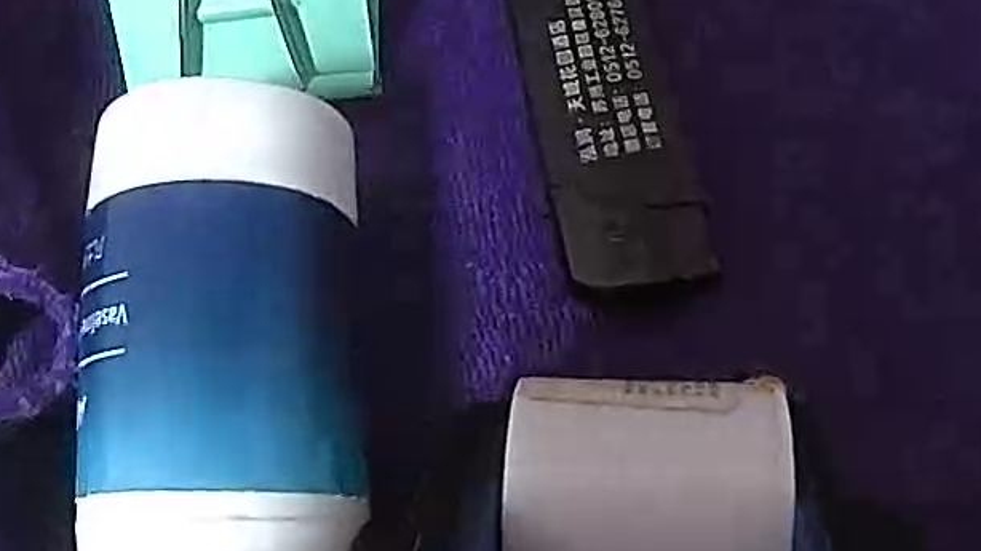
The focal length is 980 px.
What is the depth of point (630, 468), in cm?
10.1
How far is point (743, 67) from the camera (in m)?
0.15
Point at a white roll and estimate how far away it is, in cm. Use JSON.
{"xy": [649, 497], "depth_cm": 10.0}
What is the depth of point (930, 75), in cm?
15.2
